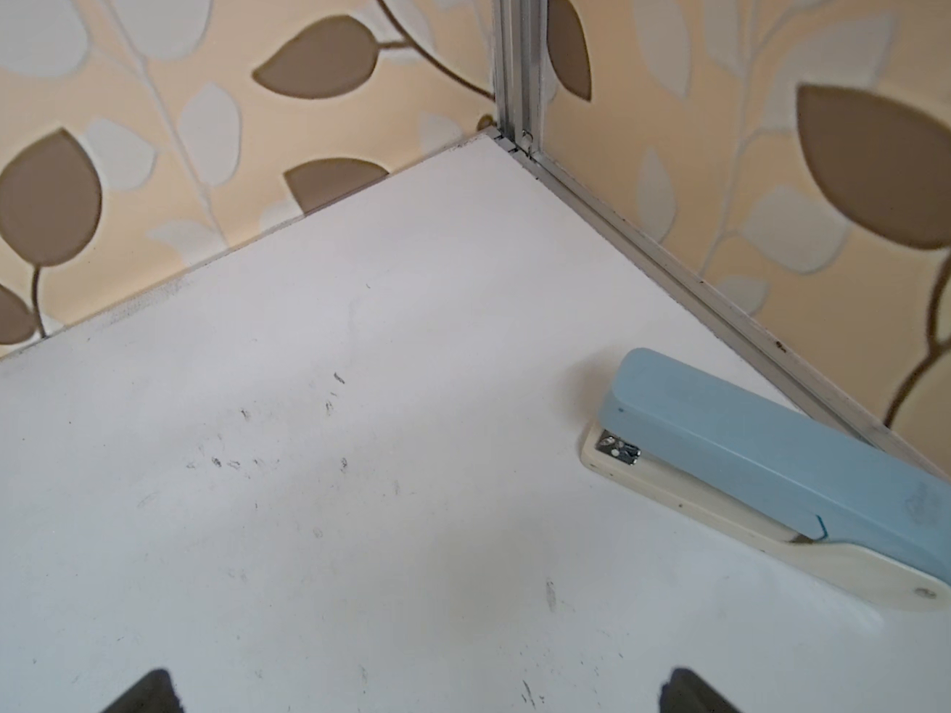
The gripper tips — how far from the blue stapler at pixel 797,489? 19.1 cm
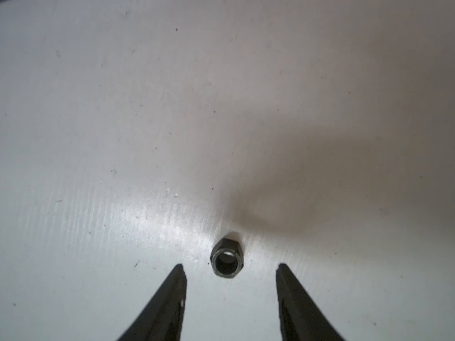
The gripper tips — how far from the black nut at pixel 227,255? 3.9 cm
